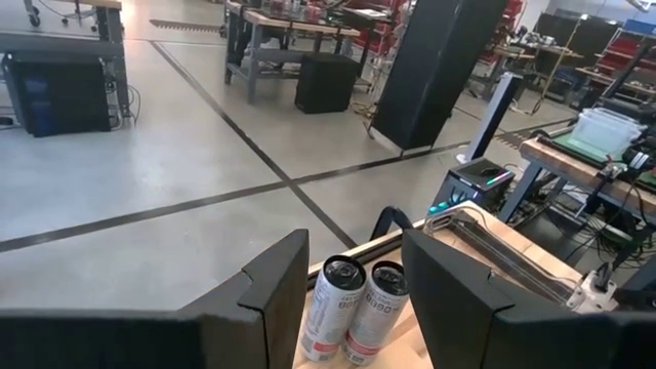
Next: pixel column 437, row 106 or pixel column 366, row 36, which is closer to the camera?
pixel column 437, row 106
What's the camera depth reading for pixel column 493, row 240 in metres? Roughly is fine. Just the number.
0.8
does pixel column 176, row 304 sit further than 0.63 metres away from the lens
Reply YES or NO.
YES
